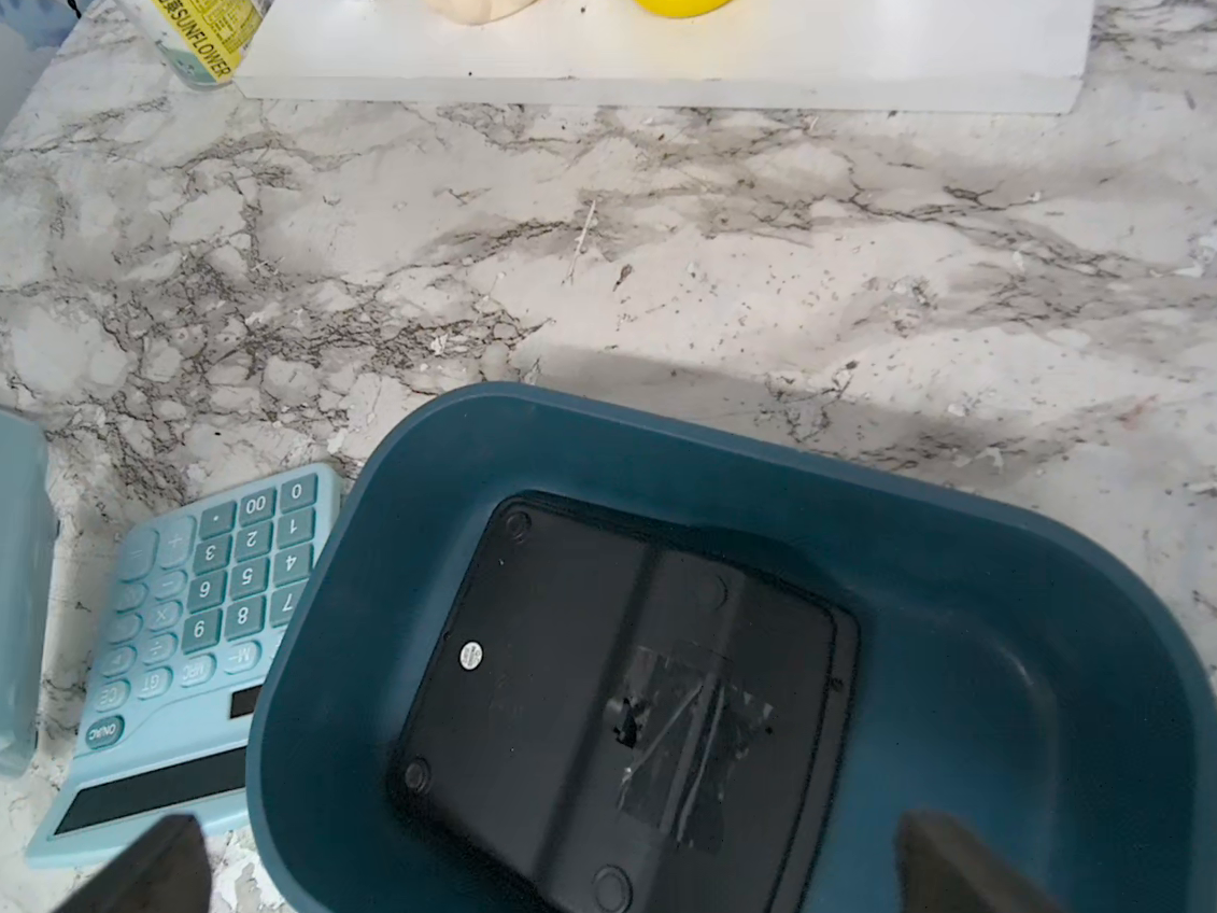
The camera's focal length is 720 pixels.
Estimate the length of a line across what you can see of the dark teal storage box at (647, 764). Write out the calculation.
True size ≈ 24.8 cm
Edges: (271, 672), (1216, 904)
Size in the image = √((1216 − 271)² + (904 − 672)²) = 973 px
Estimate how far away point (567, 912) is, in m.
0.22
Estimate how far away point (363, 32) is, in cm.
44.7
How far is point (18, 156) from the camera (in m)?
0.55
